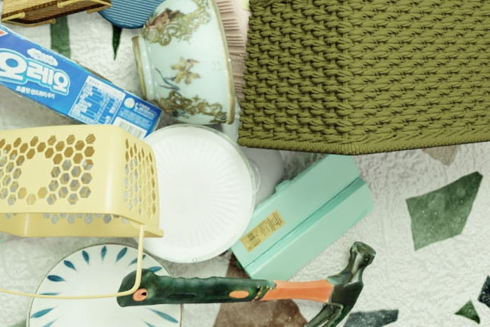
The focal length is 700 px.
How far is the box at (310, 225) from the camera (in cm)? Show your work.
Endpoints: (241, 267), (358, 170)
Physical size ≈ 18.6 cm
Size in the image = sqrt((358 - 241)^2 + (267 - 170)^2) = 152 px
Distance from the camera = focal length * physical size / size in the image = 700 * 18.6 / 152 = 85.7 cm
